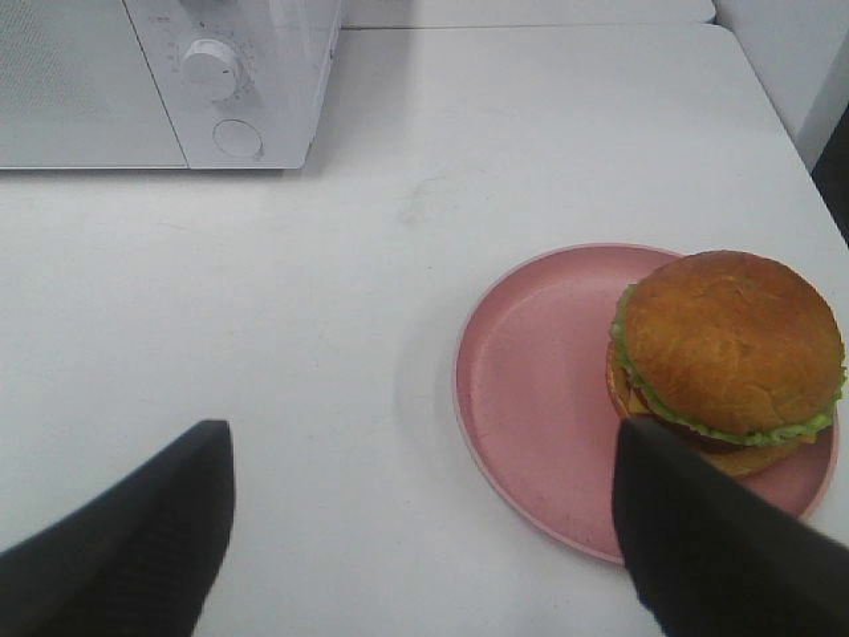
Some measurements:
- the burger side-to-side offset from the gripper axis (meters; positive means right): +0.139
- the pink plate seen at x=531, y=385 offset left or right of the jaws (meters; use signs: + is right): +0.069
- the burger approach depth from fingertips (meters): 0.166
